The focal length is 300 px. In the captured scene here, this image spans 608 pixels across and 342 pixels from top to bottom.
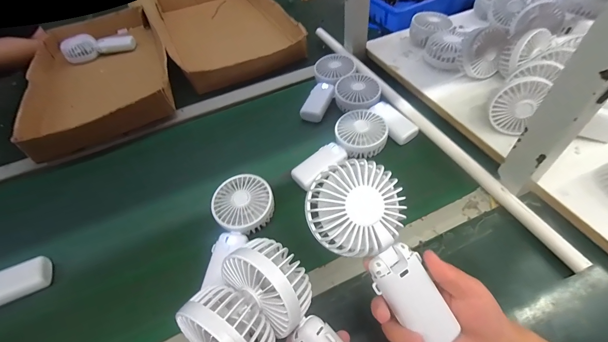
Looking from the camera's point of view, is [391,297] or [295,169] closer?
[391,297]

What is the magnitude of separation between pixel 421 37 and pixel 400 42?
0.151 feet

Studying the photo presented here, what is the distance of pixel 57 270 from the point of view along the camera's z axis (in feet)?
1.422

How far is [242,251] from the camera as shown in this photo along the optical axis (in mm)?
270

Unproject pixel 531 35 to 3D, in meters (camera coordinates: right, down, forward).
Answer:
(0.387, -0.230, 0.508)

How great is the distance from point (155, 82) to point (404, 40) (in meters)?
0.544

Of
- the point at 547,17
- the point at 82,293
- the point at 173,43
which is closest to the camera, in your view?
the point at 82,293

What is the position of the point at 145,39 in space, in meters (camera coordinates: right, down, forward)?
(-0.443, -0.368, 0.833)

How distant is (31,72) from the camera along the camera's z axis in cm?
69.4

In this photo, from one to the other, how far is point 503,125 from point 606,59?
0.695ft

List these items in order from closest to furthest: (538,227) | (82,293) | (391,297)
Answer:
(391,297) → (538,227) → (82,293)

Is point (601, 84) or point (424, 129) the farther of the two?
point (424, 129)

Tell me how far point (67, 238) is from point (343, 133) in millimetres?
478

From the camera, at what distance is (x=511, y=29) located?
24.30 inches

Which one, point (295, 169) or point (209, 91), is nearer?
point (295, 169)

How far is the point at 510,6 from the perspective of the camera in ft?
2.096

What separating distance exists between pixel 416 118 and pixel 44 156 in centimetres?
68.0

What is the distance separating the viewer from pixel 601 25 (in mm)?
261

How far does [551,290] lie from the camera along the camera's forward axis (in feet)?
1.161

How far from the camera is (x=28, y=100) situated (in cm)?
62.9

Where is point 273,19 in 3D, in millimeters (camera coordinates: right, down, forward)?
(-82, -409, 809)

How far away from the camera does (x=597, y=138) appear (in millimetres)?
445

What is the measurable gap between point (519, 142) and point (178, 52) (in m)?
0.779
